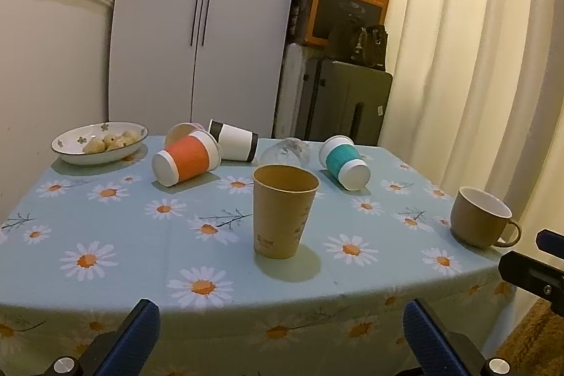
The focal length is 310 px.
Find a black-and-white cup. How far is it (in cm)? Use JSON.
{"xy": [234, 140], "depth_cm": 53.4}
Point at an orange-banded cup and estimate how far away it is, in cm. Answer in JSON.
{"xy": [184, 161], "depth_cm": 43.0}
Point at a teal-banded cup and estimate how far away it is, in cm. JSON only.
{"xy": [344, 162], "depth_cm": 51.3}
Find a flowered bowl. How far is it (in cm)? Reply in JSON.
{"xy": [101, 142], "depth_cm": 48.9}
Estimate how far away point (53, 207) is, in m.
0.346
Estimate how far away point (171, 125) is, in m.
1.687
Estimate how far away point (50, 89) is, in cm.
79.5
